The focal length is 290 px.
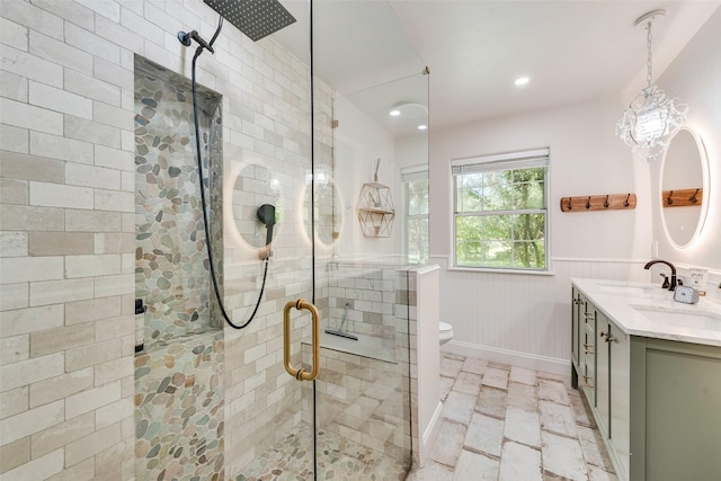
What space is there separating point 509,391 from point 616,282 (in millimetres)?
1239

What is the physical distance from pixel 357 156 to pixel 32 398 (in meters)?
2.03

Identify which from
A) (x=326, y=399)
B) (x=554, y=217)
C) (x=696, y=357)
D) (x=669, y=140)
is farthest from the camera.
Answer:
(x=554, y=217)

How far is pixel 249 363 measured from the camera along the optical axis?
1.59 m

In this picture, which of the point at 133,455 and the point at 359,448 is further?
the point at 359,448

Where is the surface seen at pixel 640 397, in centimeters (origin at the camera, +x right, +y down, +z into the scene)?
(120, 67, 122)

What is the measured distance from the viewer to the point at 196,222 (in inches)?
56.2

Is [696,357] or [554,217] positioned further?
[554,217]

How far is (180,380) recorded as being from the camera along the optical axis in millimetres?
1302

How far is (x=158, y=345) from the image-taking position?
4.11 ft

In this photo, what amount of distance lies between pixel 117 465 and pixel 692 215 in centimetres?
337

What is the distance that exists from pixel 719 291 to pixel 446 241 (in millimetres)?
1979

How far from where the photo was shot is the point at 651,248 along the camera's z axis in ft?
7.94

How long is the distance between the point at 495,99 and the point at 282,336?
2706 millimetres

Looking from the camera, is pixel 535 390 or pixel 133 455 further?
pixel 535 390

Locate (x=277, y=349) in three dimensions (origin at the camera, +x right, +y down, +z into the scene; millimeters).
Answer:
(-498, 657, 1715)

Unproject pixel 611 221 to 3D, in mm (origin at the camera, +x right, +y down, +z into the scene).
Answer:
(2263, -173, 2576)

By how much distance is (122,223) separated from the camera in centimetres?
106

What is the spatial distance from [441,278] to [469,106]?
1814mm

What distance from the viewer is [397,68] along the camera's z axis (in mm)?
2012

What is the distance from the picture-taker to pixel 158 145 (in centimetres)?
128

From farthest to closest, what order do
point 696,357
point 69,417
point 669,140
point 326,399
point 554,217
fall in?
1. point 554,217
2. point 669,140
3. point 326,399
4. point 696,357
5. point 69,417

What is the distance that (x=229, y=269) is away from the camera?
1513mm
